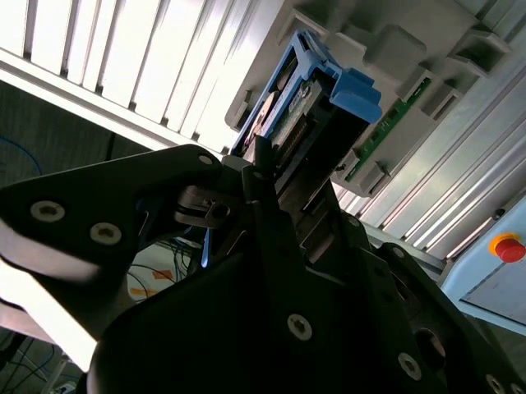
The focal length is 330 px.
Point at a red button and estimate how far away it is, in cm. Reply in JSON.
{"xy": [510, 249], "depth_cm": 38.8}
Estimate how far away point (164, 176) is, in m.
0.095
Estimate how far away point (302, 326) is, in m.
0.068
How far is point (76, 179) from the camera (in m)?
0.079
